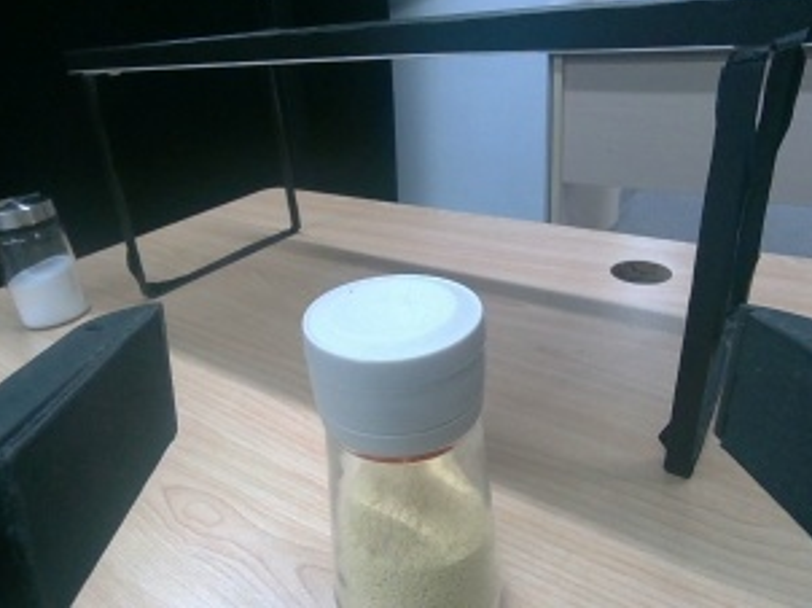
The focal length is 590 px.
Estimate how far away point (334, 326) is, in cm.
21.1
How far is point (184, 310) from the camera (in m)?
0.619
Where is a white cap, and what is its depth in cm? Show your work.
Location: (393, 326)
Edge pixels: (307, 365), (482, 365)
Size in pixels = 482 - 307 = 175 px
Real size ≈ 6.1 cm
Distance from the camera = focal length · real size / size in pixels = 590 · 6.1 / 175 = 20.6 cm
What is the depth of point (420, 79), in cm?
204.5
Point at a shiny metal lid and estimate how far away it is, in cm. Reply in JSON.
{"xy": [17, 211], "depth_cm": 58.3}
